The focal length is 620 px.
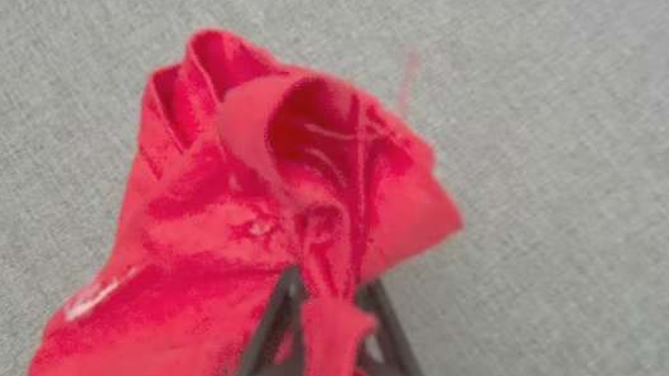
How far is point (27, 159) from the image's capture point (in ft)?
0.659

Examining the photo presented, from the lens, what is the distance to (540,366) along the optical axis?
0.188m

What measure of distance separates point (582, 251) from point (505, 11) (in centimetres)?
9.6

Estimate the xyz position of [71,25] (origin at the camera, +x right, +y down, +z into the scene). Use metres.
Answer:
(-0.093, -0.057, 0.220)

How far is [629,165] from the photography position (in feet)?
0.722

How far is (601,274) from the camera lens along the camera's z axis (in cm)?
20.2

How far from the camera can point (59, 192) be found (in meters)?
0.197

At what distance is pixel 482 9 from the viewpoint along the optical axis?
24.0 centimetres

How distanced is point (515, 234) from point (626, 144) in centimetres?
5.7

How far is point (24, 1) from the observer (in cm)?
22.2

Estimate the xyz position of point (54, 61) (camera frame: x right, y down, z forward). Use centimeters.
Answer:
(-9.7, -4.4, 21.4)

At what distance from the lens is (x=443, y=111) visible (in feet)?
0.720

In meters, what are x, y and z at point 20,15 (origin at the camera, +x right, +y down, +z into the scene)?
(-0.111, -0.061, 0.220)

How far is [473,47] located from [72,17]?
144 millimetres

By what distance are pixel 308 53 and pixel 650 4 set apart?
0.142 meters

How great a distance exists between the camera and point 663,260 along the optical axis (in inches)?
8.15
